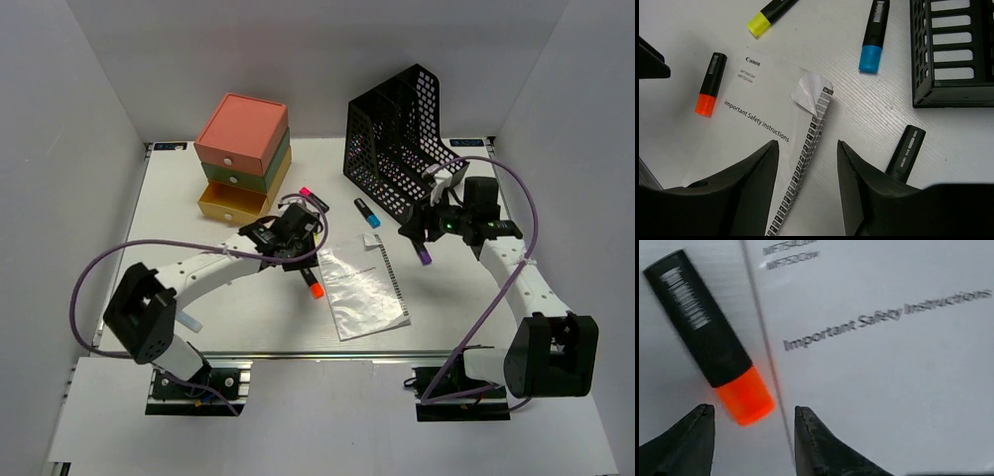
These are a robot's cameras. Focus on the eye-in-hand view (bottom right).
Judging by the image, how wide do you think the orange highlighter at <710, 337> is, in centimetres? 2.6 cm
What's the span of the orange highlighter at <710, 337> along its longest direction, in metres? 0.105 m
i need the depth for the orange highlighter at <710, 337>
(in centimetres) 20.9 cm
